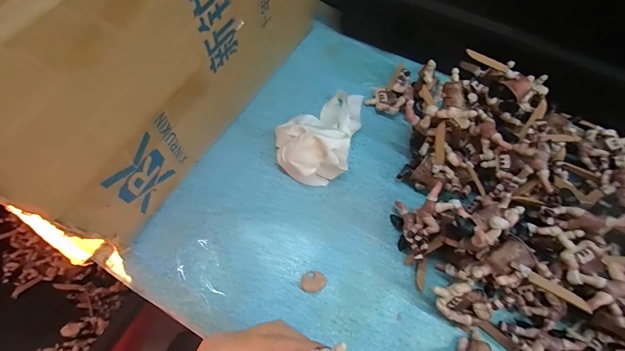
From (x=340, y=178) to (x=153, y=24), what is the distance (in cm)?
23.3

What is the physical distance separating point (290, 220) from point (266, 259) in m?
0.047

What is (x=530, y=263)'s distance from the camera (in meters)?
0.259

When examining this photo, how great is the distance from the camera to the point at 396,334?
1.001 ft

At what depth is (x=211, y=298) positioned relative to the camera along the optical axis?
303 mm

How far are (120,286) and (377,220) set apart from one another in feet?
1.463

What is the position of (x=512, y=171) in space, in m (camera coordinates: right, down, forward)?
(0.194, -0.004, 0.306)

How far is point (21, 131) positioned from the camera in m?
0.154

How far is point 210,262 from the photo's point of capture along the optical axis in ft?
1.029

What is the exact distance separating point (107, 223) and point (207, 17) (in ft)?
0.588

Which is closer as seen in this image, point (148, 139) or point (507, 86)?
point (148, 139)

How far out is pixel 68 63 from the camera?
16.0 centimetres

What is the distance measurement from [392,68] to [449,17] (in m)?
0.106

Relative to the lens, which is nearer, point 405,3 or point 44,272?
point 405,3

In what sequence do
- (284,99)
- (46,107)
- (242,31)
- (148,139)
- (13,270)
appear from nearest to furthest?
(46,107) → (148,139) → (242,31) → (284,99) → (13,270)

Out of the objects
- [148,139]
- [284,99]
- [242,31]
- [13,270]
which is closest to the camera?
[148,139]

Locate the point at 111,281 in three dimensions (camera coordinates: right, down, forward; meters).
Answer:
(-0.330, 0.174, 0.519)

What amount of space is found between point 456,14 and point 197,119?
1.214ft

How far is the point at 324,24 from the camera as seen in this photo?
444 millimetres

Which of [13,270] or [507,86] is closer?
[507,86]

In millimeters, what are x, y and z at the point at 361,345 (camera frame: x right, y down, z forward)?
(46, 161, 297)

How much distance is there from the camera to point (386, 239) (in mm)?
340

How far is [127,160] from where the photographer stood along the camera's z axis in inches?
9.27
